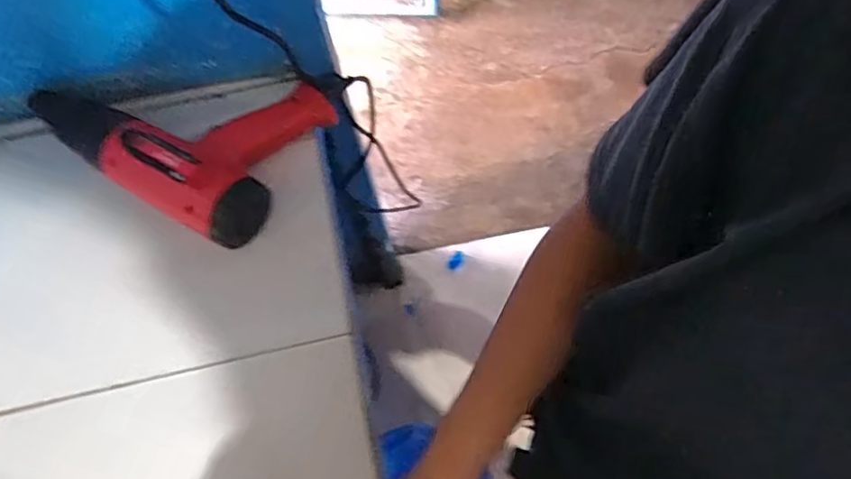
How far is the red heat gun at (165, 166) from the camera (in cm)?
60.5
